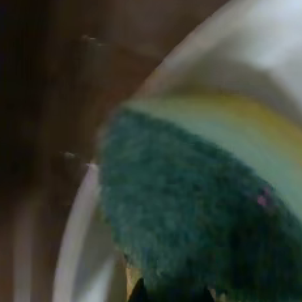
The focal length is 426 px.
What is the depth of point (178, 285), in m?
0.078
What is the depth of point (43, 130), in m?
0.114
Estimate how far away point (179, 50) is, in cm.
9.9
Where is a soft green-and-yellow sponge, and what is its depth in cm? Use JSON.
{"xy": [226, 213], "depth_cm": 7.7}
